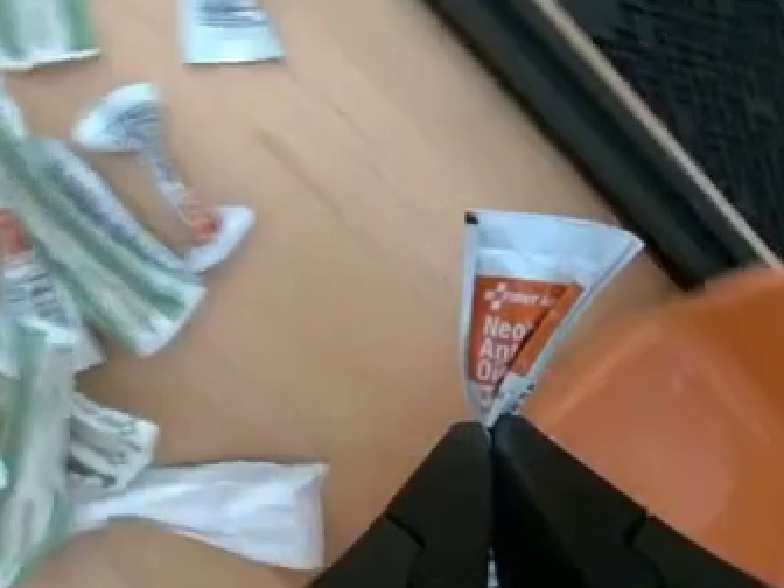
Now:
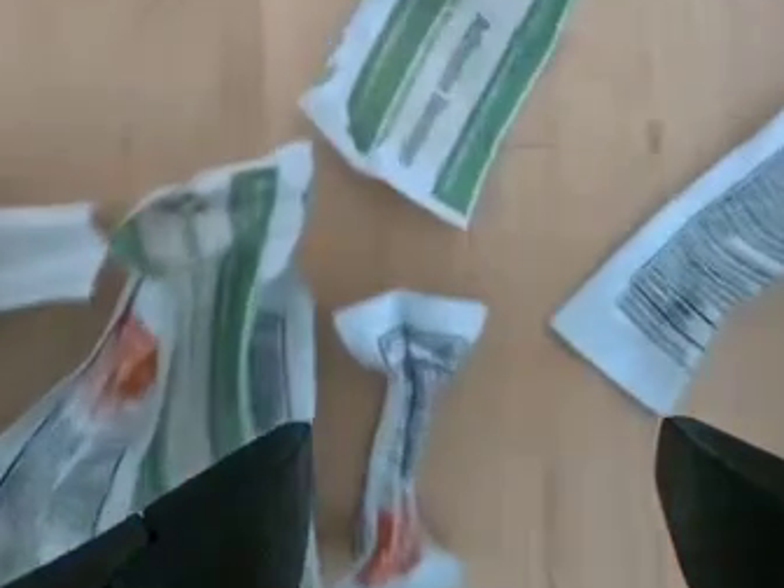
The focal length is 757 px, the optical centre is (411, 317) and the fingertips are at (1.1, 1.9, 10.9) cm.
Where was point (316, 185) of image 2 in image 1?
[12, 90]
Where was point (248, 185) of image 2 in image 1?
out of view
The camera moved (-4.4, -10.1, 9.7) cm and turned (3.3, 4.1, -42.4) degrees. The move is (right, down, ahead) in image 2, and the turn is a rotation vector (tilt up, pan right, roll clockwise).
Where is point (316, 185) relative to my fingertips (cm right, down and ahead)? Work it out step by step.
Match in image 1: (12, 90)
Lens distortion: small
With the camera's turn undone = (12, 90) rotated by (-3.3, -4.1, 42.4) degrees = (204, -101)
Shift in y = -101 − 185 = -286 px
Pixels from centre = -101 − 317 = -418 px
Depth = (focal length × move down − pixels from centre × move ahead) / shift = (757 × (-10.1) − (-418) × 9.7) / (-286) = (-7645.7 − (-4054.6)) / (-286) = -3591.1 / (-286) = 12.6 cm
Right of the camera = (x − centre x) × depth / focal length = (316 − 411) × 12.6 / 757 = -1.6 cm
Down from the camera = (y − centre y) × depth / focal length = (185 − 317) × 12.6 / 757 = -2.2 cm
From the fingertips = (right, down, depth) − fingertips = (-1.6, -2.2, 12.6) − (1.1, 1.9, 10.9) = (-2.7, -4.1, 1.7) cm
Between the fingers? no
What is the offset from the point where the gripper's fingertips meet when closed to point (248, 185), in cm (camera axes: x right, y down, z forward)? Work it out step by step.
Match in image 1: out of view, so can't triangulate
Depth ≈ 11.7 cm
Right of the camera = (x − centre x) × depth / focal length = (248 − 411) × 11.7 / 757 = -2.5 cm
Down from the camera = (y − centre y) × depth / focal length = (185 − 317) × 11.7 / 757 = -2.0 cm
From the fingertips = (right, down, depth) − fingertips = (-2.5, -2.0, 11.7) − (1.1, 1.9, 10.9) = (-3.6, -3.9, 0.8) cm
Between the fingers? no
